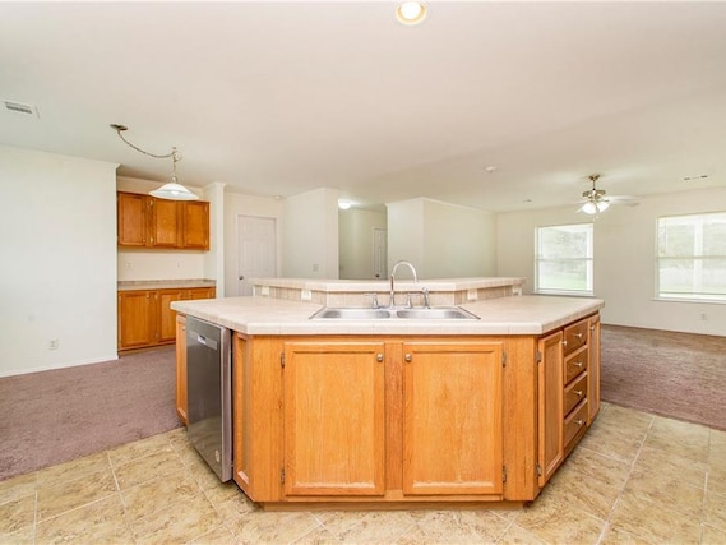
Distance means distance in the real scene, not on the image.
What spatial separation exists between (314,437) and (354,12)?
2.08 metres

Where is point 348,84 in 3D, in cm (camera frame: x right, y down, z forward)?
(-9, -131, 238)

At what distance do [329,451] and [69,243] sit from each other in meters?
4.23

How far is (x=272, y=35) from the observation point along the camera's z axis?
1881 millimetres

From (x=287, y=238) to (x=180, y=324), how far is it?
3.99 m

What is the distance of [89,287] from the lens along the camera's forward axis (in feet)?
13.9

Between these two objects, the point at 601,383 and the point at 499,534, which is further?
the point at 601,383

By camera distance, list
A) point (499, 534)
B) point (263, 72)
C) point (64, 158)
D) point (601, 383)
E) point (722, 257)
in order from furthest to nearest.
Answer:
1. point (722, 257)
2. point (64, 158)
3. point (601, 383)
4. point (263, 72)
5. point (499, 534)

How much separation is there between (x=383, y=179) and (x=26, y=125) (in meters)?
3.74

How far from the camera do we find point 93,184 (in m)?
4.23

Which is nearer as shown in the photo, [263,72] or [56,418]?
[263,72]

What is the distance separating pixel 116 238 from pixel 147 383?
2097mm

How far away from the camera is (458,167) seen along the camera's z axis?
4.34m

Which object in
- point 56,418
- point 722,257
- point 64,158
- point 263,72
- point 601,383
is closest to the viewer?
point 263,72

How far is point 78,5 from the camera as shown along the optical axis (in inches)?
67.6

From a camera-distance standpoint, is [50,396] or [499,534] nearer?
[499,534]

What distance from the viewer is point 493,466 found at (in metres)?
1.56

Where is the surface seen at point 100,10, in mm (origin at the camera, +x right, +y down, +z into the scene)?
(-1289, -1290, 1744)

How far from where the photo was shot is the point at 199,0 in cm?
165

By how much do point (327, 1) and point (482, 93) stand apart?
4.36 feet

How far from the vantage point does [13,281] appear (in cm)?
382

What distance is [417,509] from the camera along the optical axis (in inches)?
64.0

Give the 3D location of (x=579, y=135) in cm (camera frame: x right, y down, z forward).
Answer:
(211, -132, 317)
